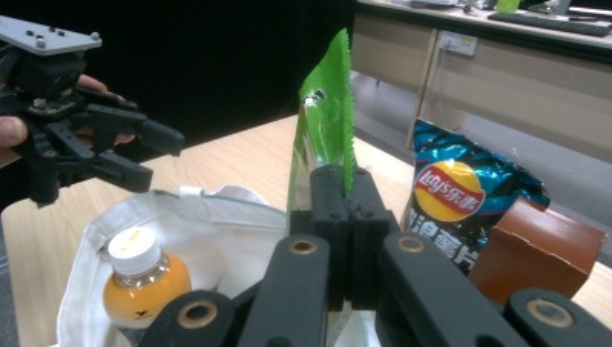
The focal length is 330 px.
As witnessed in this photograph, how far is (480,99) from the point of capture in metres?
1.54

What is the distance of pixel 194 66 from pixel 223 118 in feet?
0.89

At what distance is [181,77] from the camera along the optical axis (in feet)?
4.28

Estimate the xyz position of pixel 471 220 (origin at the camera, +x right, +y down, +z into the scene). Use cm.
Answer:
(14.5, 4.1, 29.1)

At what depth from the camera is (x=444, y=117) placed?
1.89m

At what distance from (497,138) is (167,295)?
2.29 m

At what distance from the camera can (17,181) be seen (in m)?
1.19

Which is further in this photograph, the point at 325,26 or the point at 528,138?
the point at 528,138

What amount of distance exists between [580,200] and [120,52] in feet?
6.91

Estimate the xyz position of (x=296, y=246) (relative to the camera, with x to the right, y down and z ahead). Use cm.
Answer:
(-0.2, 1.5, 7.1)

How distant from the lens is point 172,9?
1.19m

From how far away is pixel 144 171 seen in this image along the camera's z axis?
26.4 centimetres

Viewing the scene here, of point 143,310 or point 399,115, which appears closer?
point 143,310

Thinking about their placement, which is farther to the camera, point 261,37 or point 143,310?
point 261,37

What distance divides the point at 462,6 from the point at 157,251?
1.88 m

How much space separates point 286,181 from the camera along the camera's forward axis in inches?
22.51

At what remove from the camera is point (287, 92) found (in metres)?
1.69

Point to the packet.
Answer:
[327,129]
